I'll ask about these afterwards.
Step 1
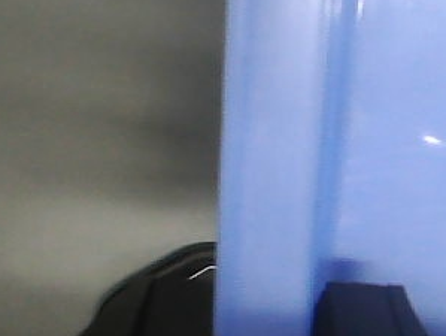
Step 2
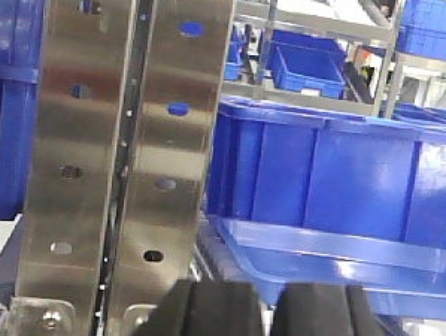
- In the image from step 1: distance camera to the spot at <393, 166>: 14 cm
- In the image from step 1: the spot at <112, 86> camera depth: 106 cm
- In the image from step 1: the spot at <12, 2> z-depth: 105 cm
